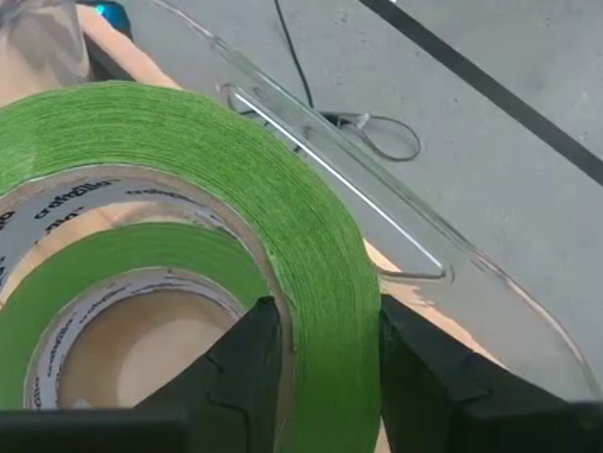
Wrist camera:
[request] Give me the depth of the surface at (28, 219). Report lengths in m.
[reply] Approximately 0.11 meters.
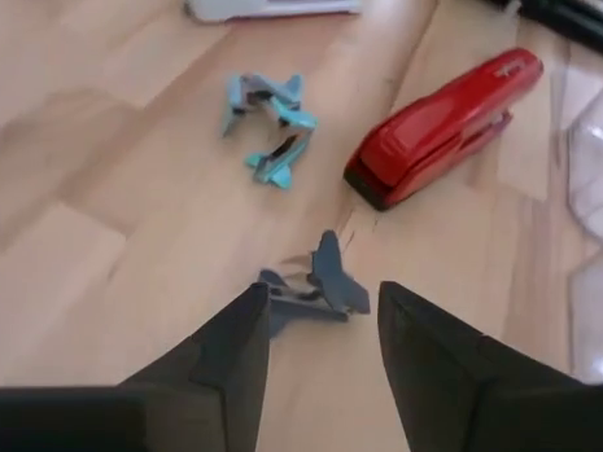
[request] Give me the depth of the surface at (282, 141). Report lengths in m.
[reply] Approximately 0.27 meters.
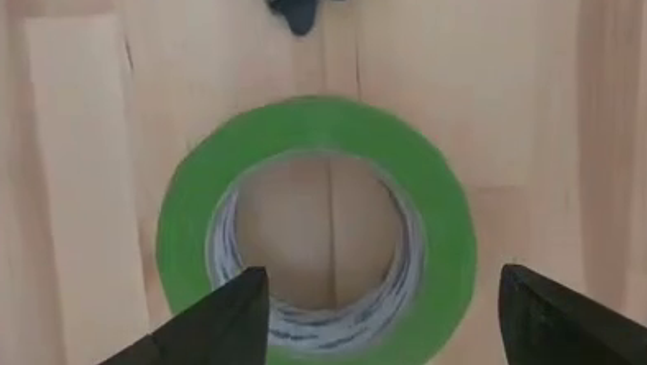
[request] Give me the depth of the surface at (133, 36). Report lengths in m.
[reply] Approximately 0.24 meters.
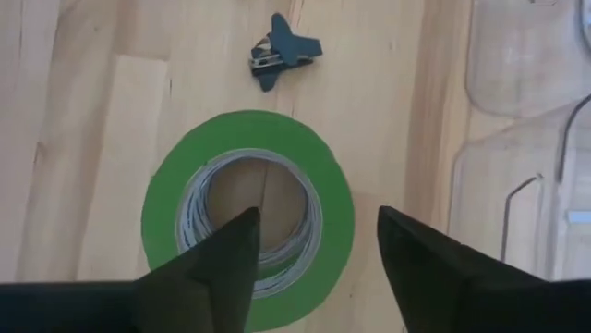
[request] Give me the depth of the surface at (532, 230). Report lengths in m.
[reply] Approximately 0.25 meters.
